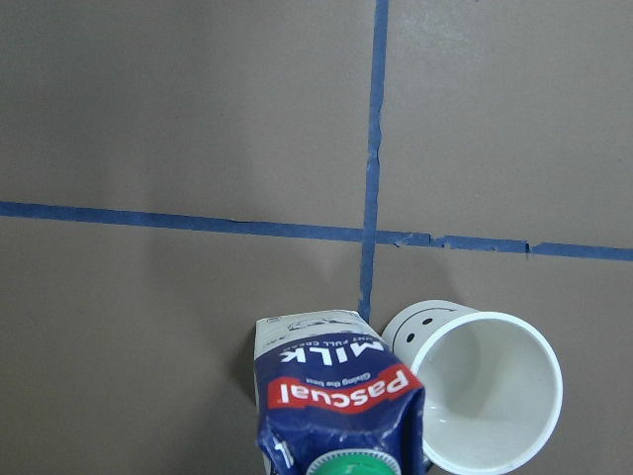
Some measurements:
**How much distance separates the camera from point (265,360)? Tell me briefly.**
Its depth is about 22.1 cm.

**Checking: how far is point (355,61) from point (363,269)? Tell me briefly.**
Around 15.4 cm, point to point.

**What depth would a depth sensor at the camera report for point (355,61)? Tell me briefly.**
I'd estimate 33.9 cm.

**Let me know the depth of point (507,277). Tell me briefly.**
About 35.5 cm from the camera.

